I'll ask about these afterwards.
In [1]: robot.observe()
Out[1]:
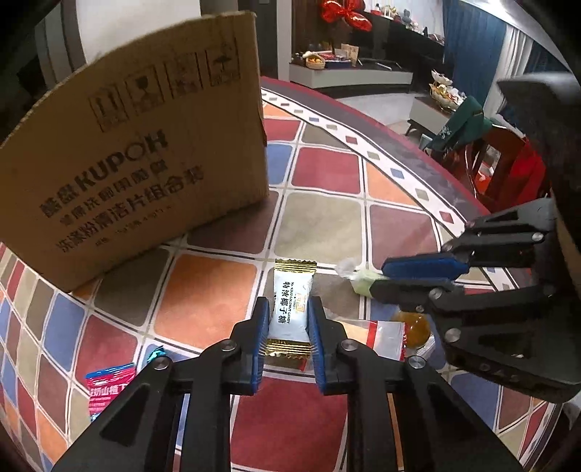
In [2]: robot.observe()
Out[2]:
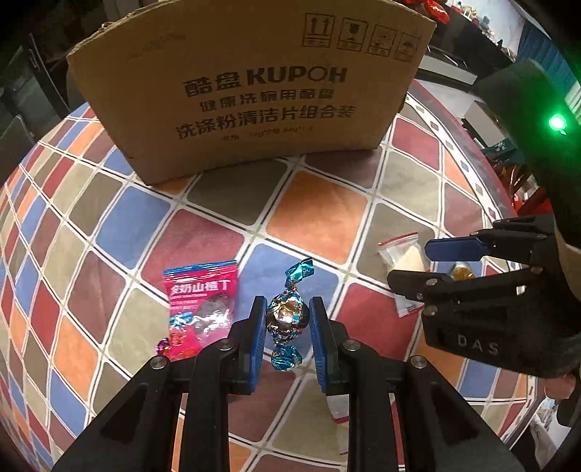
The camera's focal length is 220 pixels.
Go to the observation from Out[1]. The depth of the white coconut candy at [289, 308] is 12 cm.
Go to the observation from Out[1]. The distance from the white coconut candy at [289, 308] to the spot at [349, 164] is 17 cm.
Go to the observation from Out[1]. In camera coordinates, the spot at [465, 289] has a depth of 15 cm.
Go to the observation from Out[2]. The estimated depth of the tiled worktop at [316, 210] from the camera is 18 cm.
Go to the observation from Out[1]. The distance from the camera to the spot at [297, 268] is 13 cm.
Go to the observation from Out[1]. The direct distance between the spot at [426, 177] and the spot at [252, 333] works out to 25 cm.
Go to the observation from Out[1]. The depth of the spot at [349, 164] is 22 cm.
